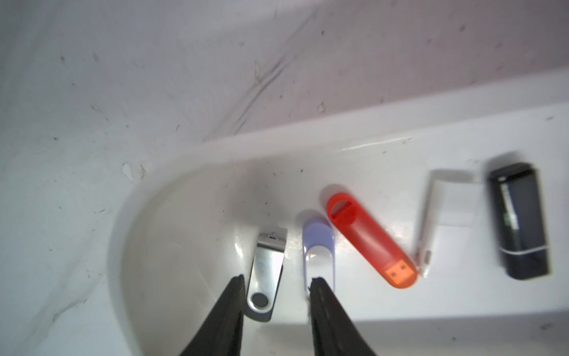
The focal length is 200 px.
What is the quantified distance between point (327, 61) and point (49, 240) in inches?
8.93

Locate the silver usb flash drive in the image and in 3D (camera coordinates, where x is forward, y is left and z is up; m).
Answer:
(266,271), at (0.124, 0.009, -0.056)

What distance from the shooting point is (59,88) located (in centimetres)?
12.0

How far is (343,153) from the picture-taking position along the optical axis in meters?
0.107

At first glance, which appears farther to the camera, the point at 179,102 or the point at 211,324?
the point at 179,102

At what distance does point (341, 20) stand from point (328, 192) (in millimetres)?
81

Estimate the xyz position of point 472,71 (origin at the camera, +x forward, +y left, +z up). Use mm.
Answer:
(93, -90, 46)

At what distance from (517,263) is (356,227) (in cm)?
8.6

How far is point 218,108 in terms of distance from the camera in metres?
0.112

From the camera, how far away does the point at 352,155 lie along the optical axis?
0.106m

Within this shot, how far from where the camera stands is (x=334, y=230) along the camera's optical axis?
4.70 inches

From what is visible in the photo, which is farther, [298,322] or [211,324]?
[298,322]

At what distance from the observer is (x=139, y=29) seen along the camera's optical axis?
107 millimetres

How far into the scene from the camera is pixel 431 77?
0.096m

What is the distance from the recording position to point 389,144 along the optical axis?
103mm

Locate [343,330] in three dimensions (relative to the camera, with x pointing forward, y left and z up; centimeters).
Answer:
(6.4, -2.0, -4.7)

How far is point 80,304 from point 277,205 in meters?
0.186

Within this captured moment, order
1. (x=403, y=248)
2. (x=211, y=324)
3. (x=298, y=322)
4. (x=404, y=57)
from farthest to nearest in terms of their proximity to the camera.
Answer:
(x=298, y=322) → (x=403, y=248) → (x=404, y=57) → (x=211, y=324)
